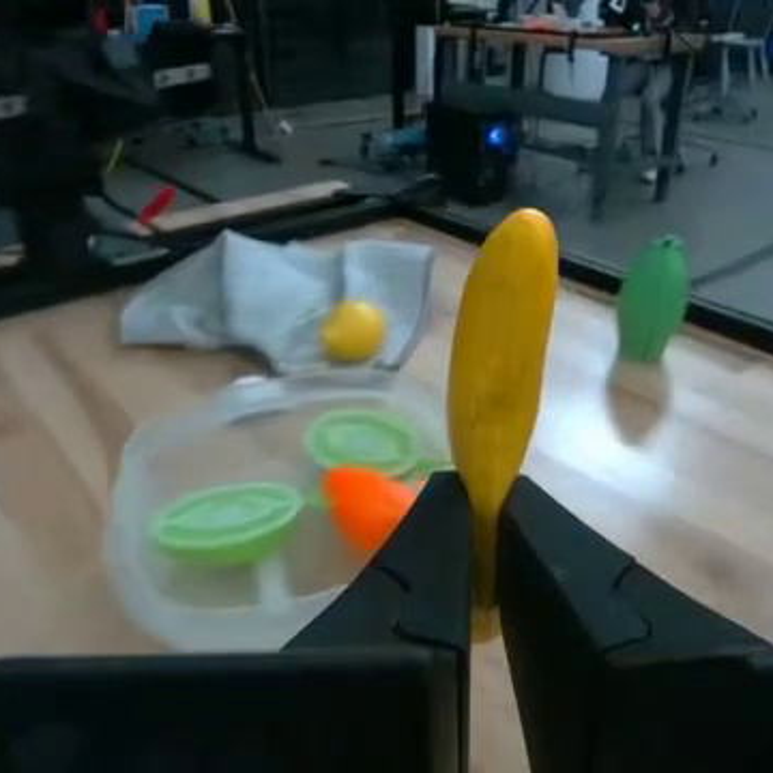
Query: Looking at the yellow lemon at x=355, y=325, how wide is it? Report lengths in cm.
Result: The yellow lemon at x=355, y=325: about 4.5 cm.
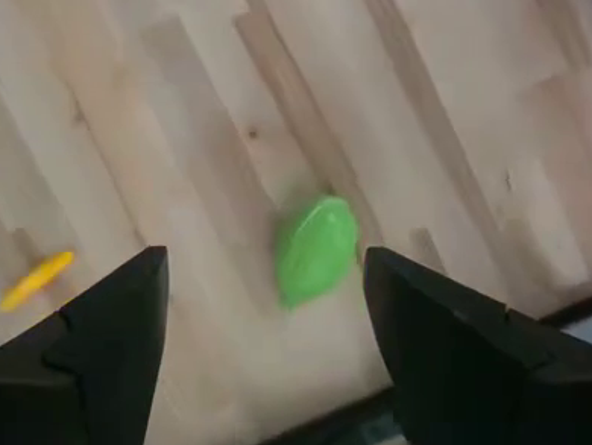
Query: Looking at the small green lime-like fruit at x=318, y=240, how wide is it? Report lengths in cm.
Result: The small green lime-like fruit at x=318, y=240: about 6.6 cm.
